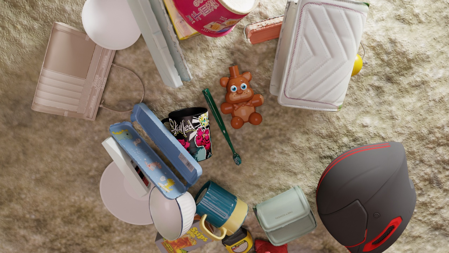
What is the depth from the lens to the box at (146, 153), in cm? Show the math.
Edge pixels: (123, 121), (186, 191)
Real size across the line of sight ≈ 18.9 cm
Apparent size = √((186 − 123)² + (191 − 121)²) = 94 px
Focal length ≈ 320 px
Distance from the camera = focal length × real size ÷ apparent size = 320 × 18.9 ÷ 94 = 64.3 cm
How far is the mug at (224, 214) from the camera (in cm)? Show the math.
Edge pixels: (194, 198), (240, 227)
Real size across the line of sight ≈ 12.1 cm
Apparent size = √((240 − 194)² + (227 − 198)²) = 54 px
Distance from the camera = focal length × real size ÷ apparent size = 320 × 12.1 ÷ 54 = 71.7 cm
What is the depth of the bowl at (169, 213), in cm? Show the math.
Edge pixels: (154, 187), (174, 240)
Real size across the line of sight ≈ 12.0 cm
Apparent size = √((174 − 154)² + (240 − 187)²) = 57 px
Distance from the camera = focal length × real size ÷ apparent size = 320 × 12.0 ÷ 57 = 67.4 cm
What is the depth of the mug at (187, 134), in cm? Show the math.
Edge pixels: (197, 107), (197, 161)
Real size across the line of sight ≈ 11.6 cm
Apparent size = 161 − 107 = 54 px
Distance from the camera = focal length × real size ÷ apparent size = 320 × 11.6 ÷ 54 = 68.7 cm
